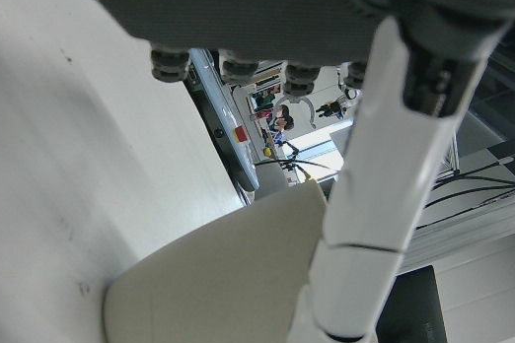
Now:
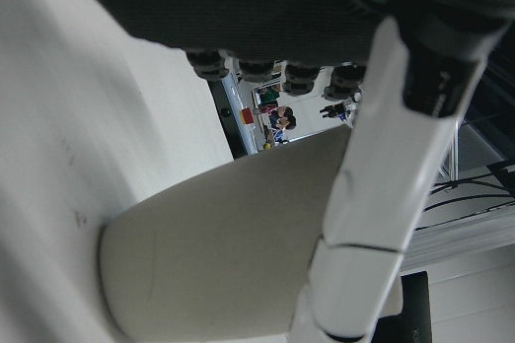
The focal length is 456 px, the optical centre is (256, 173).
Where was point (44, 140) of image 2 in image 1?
[45, 224]
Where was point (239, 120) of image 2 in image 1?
[232, 139]
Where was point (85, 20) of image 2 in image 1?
[72, 93]
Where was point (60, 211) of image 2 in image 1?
[65, 287]
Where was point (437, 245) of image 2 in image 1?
[437, 243]
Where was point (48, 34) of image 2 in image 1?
[40, 121]
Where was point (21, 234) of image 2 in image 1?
[32, 319]
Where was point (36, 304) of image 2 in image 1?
out of view
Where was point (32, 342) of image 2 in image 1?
out of view
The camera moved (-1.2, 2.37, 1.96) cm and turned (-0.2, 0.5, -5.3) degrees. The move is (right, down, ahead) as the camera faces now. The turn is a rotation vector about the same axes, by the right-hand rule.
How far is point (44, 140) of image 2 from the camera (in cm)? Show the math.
Same point in image 1: (45, 224)
Lens distortion: small
Corrected for the turn = (45, 224) rotated by (0.2, -0.5, 5.3) degrees = (36, 203)
Parallax in y = 203 - 140 = 63 px
Pixels from centre = 203 - 173 = 30 px
Depth = (focal length × move down - pixels from centre × move ahead) / parallax = (456 × 2.37 - 30 × 1.96) / 63 = (1080.72 - 58.8) / 63 = 1021.92 / 63 = 16.2 cm
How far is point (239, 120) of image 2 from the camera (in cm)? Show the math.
Same point in image 1: (232, 139)
Lens distortion: small
Corrected for the turn = (232, 139) rotated by (0.2, -0.5, 5.3) degrees = (231, 135)
Parallax in y = 135 - 120 = 15 px
Pixels from centre = 135 - 173 = -38 px
Depth = (focal length × move down - pixels from centre × move ahead) / parallax = (456 × 2.37 - (-38) × 1.96) / 15 = (1080.72 - (-74.48)) / 15 = 1155.2 / 15 = 77.0 cm
